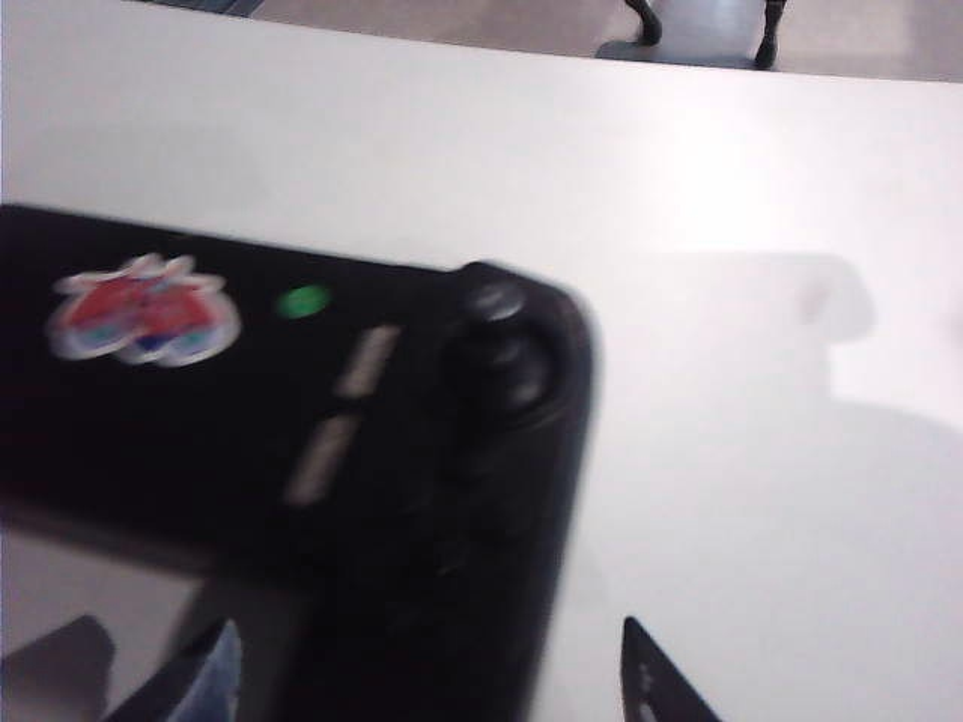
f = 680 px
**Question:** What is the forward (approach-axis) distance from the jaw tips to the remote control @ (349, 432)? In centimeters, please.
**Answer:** Estimated 5.2 cm.

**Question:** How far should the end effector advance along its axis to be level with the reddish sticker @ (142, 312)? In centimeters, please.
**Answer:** 8.6 cm forward.

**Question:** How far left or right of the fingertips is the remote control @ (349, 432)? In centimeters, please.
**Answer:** My estimate is 2.2 cm left.

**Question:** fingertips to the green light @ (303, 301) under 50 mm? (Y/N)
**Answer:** N.

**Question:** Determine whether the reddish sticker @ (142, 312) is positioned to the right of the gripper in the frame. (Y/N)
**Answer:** N.

